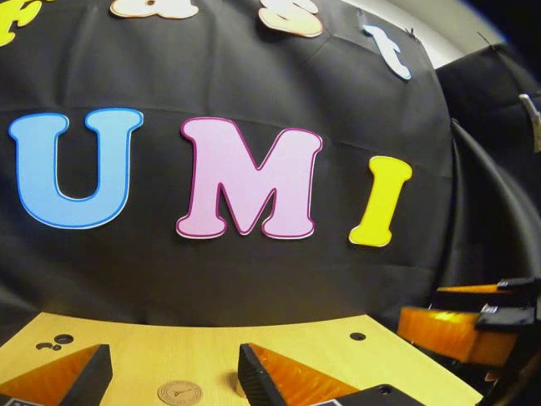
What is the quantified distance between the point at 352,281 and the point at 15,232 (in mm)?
983

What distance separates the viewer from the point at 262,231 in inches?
25.83

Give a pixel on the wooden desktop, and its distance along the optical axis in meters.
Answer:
[161,343], 0.553 meters

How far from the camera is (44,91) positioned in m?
0.409

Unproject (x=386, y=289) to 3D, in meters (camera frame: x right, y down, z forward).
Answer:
(0.448, 0.323, 0.864)

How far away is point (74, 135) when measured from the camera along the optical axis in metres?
0.455

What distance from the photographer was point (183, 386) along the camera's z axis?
0.403 meters

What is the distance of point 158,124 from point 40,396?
0.583 m

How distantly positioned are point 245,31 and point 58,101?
20.49 inches

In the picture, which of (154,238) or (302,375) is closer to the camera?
(302,375)

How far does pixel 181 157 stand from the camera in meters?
0.557

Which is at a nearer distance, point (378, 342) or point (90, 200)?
point (90, 200)

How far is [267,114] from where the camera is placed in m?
0.624

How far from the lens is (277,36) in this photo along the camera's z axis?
62.0 centimetres

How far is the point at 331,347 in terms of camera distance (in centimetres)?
66.5

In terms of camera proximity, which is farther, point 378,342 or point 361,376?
point 378,342

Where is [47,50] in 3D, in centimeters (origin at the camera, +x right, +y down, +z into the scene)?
(-49.2, -47.6, 39.1)

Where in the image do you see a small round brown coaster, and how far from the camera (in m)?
(179, 393), 0.377 m

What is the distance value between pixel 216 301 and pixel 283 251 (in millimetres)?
234
